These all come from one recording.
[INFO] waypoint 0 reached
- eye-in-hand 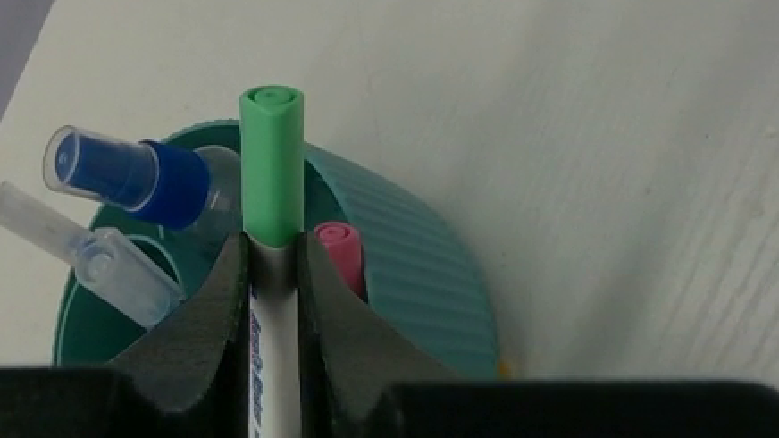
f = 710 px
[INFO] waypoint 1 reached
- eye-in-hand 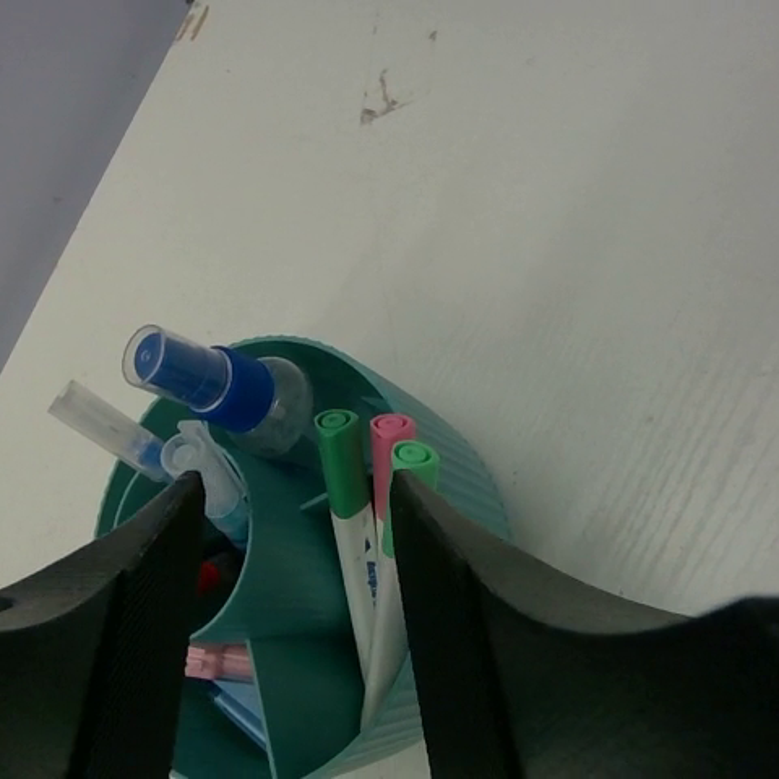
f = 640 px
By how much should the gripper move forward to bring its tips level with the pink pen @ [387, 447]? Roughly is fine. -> 2 centimetres
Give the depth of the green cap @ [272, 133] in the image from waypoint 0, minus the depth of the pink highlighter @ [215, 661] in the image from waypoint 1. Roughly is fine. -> -9 centimetres
